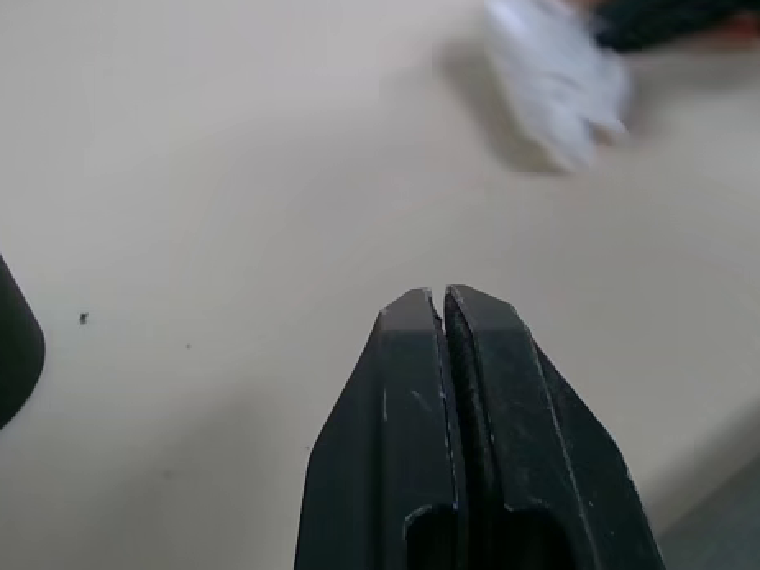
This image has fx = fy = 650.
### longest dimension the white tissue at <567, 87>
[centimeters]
roughly 8cm

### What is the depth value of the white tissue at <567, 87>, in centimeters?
roughly 26cm

